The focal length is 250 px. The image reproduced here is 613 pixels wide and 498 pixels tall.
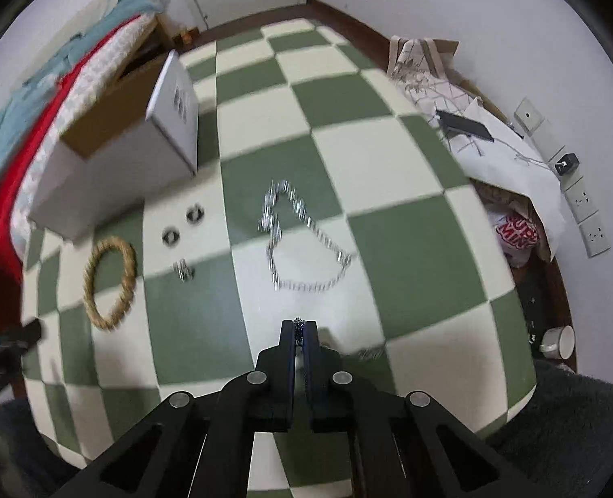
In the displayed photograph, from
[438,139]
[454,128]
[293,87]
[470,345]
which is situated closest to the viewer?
[470,345]

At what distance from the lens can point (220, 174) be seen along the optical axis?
0.576ft

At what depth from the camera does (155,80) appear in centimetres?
17.2

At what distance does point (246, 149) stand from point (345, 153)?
7.6 cm

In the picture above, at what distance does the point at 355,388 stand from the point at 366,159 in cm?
14.8

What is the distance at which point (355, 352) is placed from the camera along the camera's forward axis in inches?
4.96

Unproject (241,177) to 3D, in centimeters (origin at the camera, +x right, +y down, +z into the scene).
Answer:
(-4.7, -5.2, 17.2)

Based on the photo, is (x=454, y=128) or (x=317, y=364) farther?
(x=454, y=128)

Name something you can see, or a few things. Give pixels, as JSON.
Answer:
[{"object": "thin dark metal chain", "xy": [299, 326]}]

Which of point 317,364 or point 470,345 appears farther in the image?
point 470,345

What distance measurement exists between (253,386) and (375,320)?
0.278 feet

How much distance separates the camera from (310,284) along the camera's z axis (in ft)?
0.463

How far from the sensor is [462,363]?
115 millimetres

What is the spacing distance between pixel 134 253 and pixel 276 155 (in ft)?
0.439

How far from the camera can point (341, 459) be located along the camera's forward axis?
0.104 m

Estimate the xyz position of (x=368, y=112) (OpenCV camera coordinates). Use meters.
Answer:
(0.052, -0.114, 0.182)

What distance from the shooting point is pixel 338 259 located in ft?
0.473

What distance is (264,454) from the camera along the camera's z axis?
0.109 m
